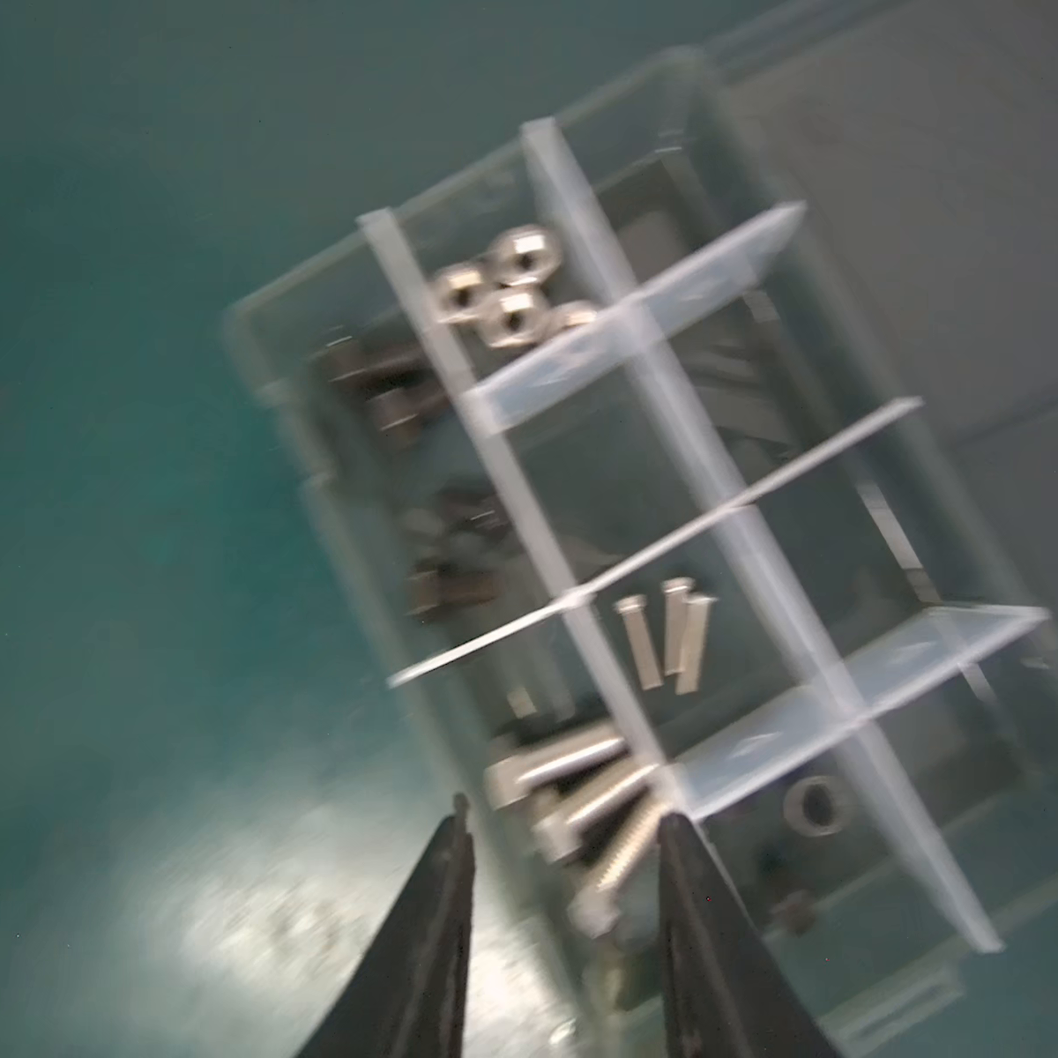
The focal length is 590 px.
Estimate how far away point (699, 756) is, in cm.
22.6
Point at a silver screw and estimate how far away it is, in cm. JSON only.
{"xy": [613, 787], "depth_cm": 22.6}
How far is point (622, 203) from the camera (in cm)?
26.0
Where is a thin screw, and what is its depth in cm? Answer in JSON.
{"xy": [701, 604], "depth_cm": 24.3}
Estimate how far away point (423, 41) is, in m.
0.28
